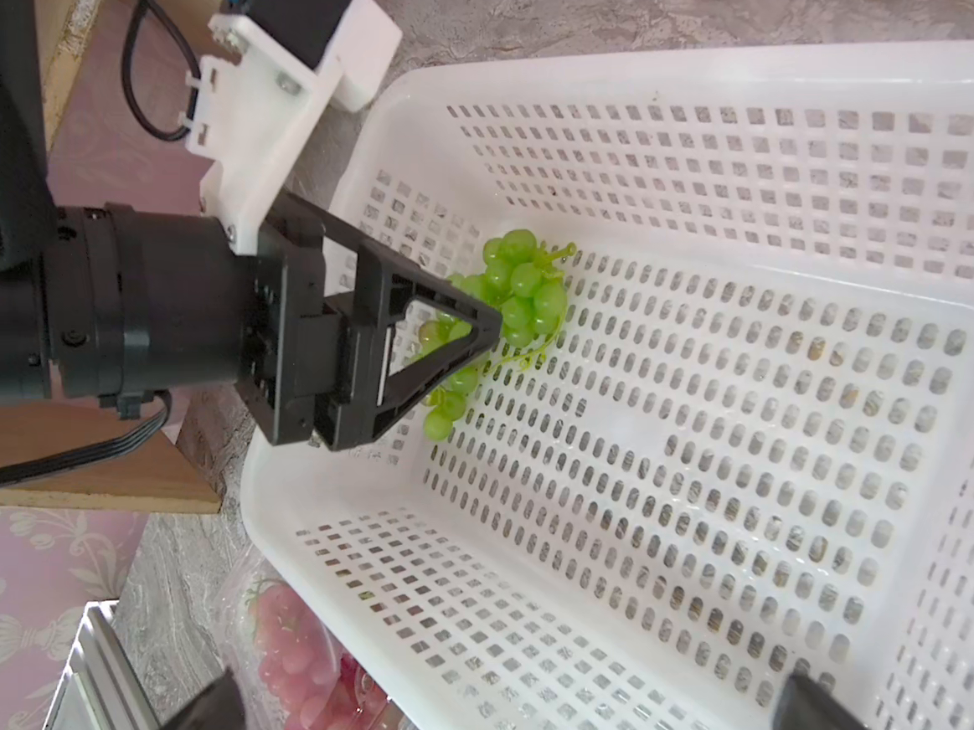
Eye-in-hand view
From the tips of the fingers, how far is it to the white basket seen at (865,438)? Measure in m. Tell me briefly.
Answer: Measured at the fingertips, my distance to the white basket seen at (865,438) is 0.221 meters.
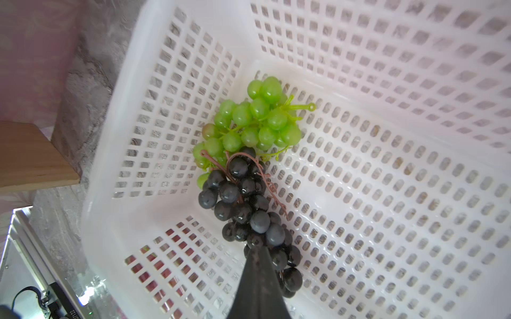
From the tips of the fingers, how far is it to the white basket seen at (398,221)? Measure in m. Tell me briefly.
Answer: Measured at the fingertips, my distance to the white basket seen at (398,221) is 0.145 meters.
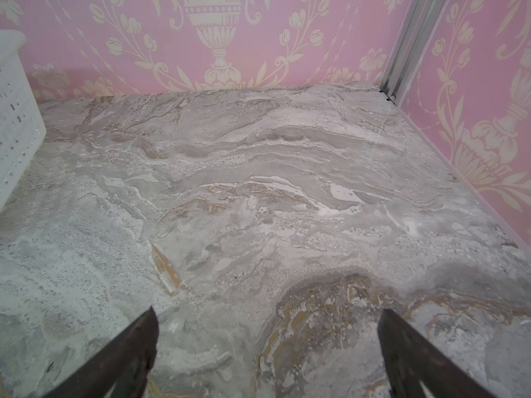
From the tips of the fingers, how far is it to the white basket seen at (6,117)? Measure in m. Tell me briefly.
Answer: Measured at the fingertips, my distance to the white basket seen at (6,117) is 0.318 meters.
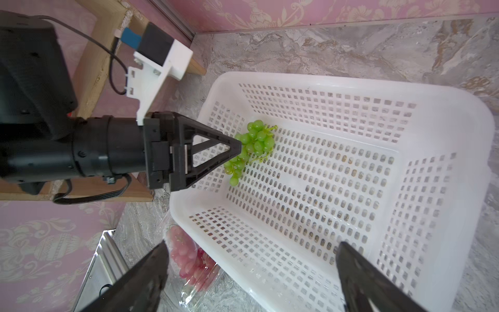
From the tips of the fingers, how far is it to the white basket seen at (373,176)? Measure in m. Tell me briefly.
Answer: Measured at the fingertips, my distance to the white basket seen at (373,176) is 0.245 meters.
